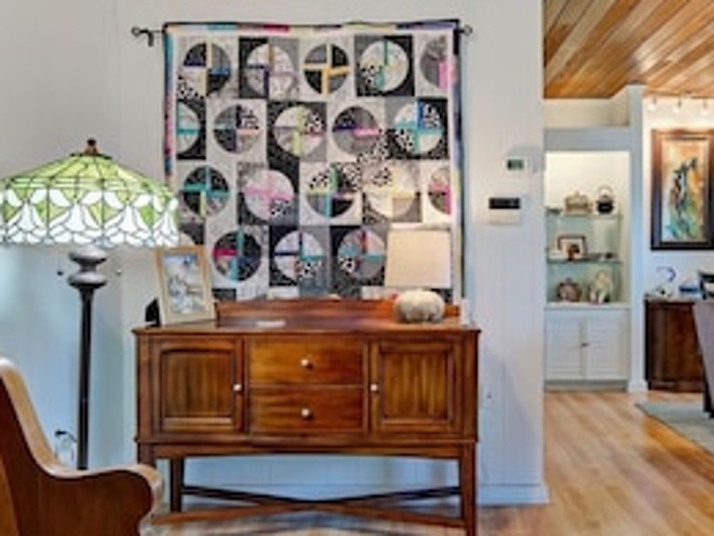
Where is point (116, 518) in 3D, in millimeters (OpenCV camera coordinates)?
(-538, 566, 1765)

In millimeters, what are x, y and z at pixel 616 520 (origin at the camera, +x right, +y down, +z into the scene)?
(1122, 1096, 3313)

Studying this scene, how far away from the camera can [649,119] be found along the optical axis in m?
6.98

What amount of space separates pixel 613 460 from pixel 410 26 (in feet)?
8.45

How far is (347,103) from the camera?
3.57 metres

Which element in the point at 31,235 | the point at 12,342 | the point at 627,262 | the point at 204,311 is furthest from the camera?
the point at 627,262

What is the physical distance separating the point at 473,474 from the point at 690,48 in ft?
12.3

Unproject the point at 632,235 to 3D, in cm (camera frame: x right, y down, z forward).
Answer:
(230, -26, 655)

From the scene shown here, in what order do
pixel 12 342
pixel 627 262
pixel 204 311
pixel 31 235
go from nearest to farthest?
pixel 31 235, pixel 12 342, pixel 204 311, pixel 627 262

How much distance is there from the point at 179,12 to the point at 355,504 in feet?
7.48

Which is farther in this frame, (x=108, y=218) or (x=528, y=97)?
(x=528, y=97)

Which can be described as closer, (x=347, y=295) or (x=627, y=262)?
(x=347, y=295)

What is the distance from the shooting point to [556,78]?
20.7 ft

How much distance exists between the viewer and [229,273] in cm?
353

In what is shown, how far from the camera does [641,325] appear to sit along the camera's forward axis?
657 cm

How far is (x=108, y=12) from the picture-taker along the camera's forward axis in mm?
3562

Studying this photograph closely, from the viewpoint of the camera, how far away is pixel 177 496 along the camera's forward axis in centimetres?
333

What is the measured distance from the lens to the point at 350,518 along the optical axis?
11.2 ft

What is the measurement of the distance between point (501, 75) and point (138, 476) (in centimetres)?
252

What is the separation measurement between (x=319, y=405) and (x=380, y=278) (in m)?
0.75

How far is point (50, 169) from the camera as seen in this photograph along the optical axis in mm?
2300

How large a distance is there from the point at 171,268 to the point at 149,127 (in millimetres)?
748

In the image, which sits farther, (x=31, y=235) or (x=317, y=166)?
(x=317, y=166)
